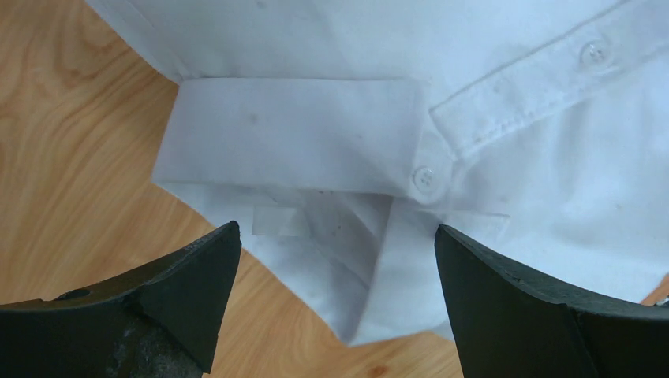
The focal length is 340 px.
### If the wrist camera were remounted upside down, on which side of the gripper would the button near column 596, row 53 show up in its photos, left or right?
Left

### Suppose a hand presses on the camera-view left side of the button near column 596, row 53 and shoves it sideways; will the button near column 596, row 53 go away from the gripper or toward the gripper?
Away from the gripper

